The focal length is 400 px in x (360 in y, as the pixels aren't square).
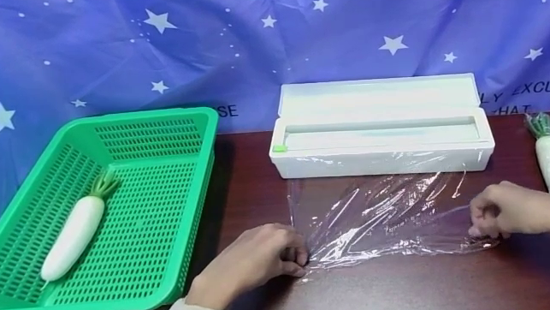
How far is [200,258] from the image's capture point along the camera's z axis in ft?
2.038

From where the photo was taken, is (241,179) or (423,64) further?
(241,179)

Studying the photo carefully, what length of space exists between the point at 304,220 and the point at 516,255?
303mm

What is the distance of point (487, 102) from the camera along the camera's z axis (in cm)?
62.3

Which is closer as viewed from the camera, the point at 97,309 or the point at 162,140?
the point at 97,309

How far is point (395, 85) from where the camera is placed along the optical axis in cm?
65.5

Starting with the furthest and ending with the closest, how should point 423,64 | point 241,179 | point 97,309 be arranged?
point 241,179 → point 423,64 → point 97,309

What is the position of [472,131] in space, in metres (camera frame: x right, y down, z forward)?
(0.301, -0.039, 0.569)

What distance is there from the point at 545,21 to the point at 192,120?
1.907ft

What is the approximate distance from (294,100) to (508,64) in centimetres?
35.9

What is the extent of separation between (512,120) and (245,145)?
19.39 inches

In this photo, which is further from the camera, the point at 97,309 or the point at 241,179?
the point at 241,179

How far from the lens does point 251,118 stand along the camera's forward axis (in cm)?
76.9

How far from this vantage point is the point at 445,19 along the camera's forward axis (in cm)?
55.4

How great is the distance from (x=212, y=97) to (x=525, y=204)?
0.531 m

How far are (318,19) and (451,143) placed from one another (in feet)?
0.925

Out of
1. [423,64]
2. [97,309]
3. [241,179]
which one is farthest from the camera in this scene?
[241,179]

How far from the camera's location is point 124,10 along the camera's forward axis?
590 mm

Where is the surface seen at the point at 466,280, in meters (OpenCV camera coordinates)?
(0.251, 0.184, 0.508)

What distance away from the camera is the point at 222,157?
2.471 ft

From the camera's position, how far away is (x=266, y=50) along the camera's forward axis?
0.616 meters

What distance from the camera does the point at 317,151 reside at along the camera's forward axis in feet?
2.020

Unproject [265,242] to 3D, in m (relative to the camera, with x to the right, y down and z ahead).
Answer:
(-0.009, 0.115, 0.506)
